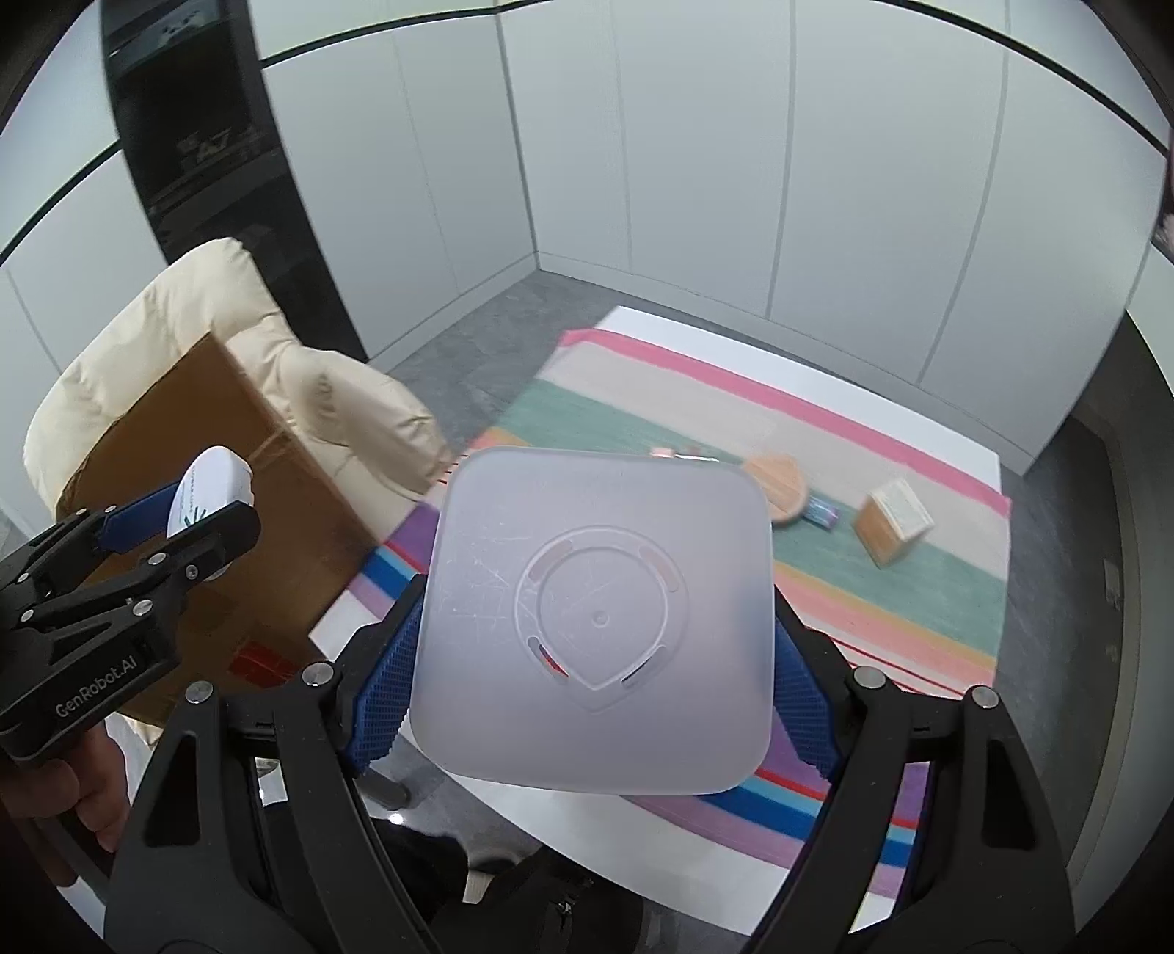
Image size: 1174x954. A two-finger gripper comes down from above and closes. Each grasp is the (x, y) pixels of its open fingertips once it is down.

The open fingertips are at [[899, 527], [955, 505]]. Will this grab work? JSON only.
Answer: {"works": false, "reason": "finger_hits_object"}

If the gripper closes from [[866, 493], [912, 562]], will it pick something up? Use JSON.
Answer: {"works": true}

